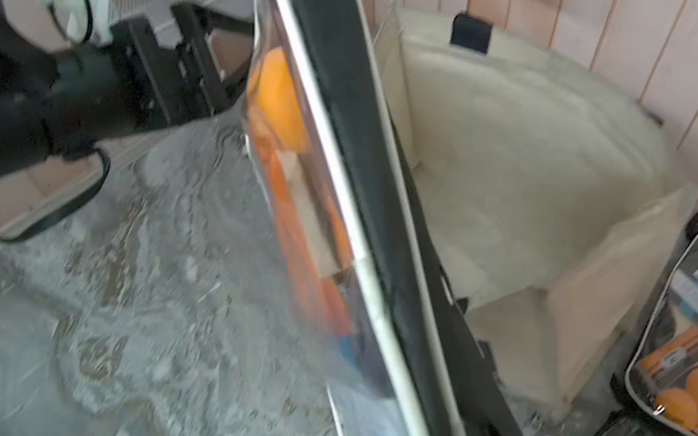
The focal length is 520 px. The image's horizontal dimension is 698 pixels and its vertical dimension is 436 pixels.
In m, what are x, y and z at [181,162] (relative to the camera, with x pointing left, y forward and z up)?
(0.218, 0.764, 0.072)

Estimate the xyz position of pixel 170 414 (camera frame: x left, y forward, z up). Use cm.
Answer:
(16.7, 56.3, -17.9)

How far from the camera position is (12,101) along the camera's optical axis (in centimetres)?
31.6

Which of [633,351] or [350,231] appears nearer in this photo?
[350,231]

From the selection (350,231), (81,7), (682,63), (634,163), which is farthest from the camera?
(682,63)

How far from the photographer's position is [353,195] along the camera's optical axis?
0.09m

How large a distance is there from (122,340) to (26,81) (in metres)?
0.36

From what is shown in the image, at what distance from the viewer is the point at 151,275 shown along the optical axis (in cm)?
66.3

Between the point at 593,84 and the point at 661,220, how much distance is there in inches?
5.31

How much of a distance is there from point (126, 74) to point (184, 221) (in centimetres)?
37.0

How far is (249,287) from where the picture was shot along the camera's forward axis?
2.095 ft

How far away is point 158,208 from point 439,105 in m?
0.40

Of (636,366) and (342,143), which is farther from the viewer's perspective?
(636,366)

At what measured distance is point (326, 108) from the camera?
0.09 meters

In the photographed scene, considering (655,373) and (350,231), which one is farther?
(655,373)

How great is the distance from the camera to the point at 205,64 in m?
0.36

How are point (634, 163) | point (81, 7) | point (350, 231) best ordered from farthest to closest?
point (634, 163) → point (81, 7) → point (350, 231)

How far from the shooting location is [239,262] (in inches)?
25.96

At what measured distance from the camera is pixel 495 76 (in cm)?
46.0

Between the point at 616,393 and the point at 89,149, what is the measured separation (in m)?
0.49

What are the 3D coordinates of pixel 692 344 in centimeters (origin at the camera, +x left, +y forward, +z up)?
(-36.6, 50.0, -12.7)

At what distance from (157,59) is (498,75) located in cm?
27.7

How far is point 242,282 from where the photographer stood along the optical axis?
64.3 cm
